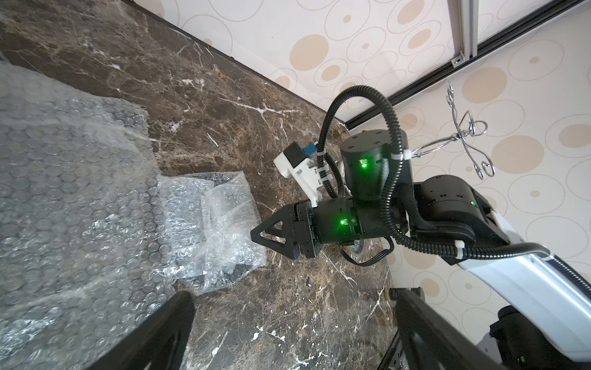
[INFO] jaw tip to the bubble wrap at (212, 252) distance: 8 in
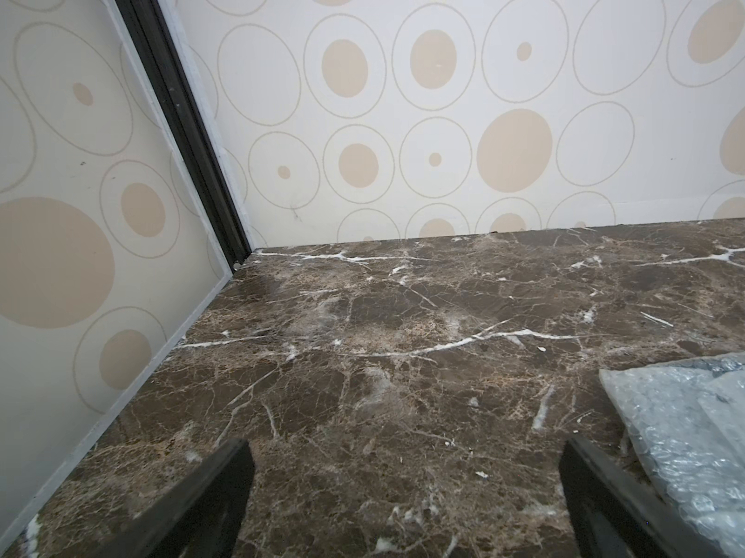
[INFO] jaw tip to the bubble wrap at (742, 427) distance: 8 in
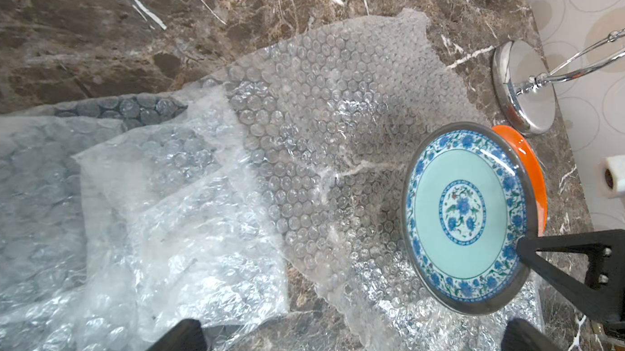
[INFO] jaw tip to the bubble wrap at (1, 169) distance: 7 in
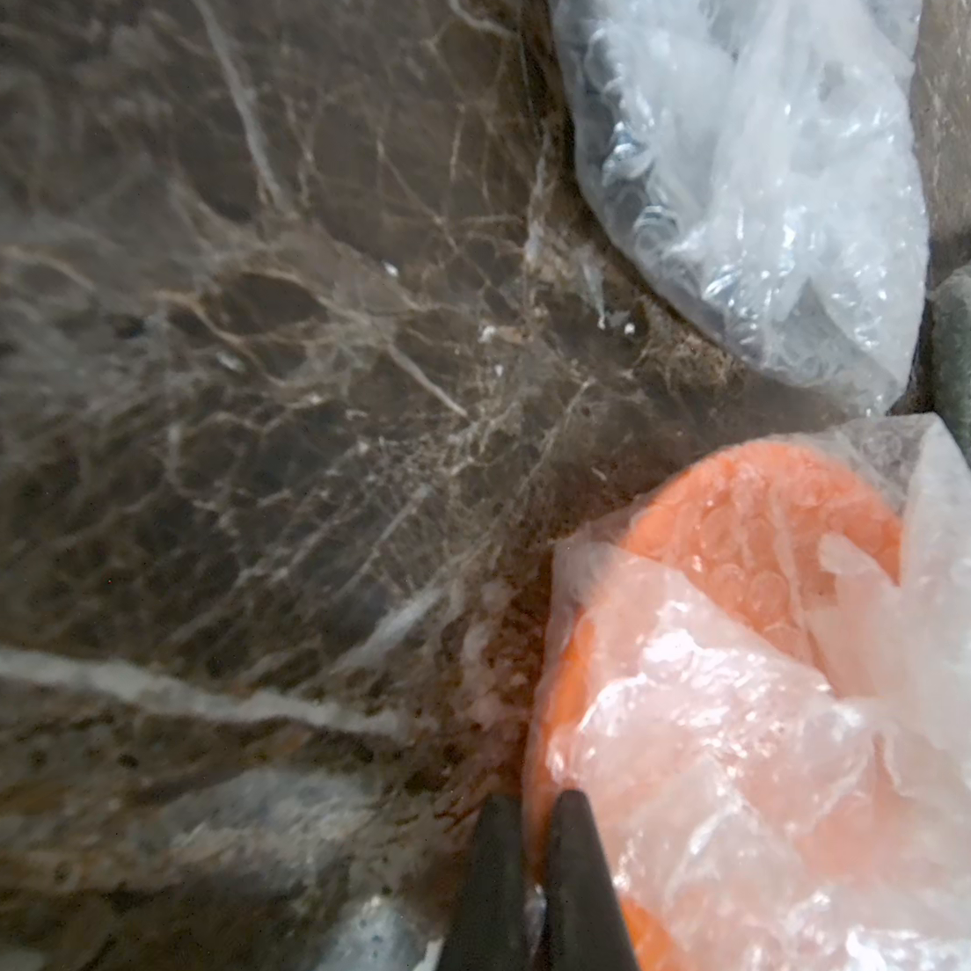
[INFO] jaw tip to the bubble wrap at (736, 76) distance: 5 in
